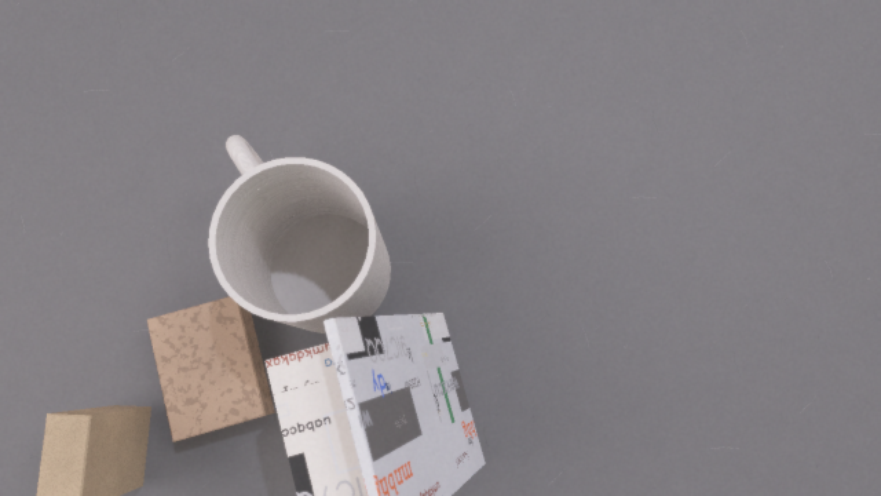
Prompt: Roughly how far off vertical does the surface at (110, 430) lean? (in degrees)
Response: 0 deg

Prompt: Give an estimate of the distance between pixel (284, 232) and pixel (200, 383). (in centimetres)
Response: 10 cm

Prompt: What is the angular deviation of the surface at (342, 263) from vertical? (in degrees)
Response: 90 deg

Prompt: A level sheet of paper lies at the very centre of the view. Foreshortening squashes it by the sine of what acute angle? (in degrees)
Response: 81 deg

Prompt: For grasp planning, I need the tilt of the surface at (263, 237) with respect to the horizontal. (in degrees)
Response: 90 deg

